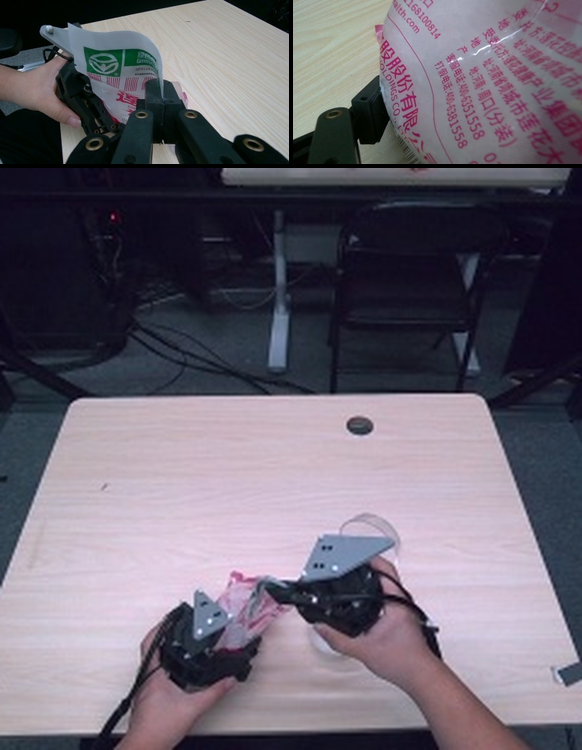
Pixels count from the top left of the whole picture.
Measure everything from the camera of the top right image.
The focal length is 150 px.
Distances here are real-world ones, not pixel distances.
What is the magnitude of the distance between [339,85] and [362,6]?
3.71 inches

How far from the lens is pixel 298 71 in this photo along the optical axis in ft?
0.392

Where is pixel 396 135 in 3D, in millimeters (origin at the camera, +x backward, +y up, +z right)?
(-95, -35, -27)

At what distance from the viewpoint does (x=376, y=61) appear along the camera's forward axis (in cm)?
12.3

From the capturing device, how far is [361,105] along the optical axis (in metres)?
0.069

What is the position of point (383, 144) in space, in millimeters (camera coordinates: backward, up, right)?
(-93, -39, -34)

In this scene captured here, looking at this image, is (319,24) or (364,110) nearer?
(364,110)

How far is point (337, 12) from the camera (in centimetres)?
15.3

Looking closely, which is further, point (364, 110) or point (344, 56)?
point (344, 56)

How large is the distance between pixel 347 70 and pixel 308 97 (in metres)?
0.033

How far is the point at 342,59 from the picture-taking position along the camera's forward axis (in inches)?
4.92

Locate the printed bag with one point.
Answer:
(484,78)

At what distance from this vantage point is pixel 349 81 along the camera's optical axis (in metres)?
0.115

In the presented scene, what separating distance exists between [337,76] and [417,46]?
8.2cm

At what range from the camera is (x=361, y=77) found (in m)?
0.116

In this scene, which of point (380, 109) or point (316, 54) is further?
point (316, 54)

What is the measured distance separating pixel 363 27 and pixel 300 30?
0.200ft

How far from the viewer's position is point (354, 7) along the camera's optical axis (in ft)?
0.514
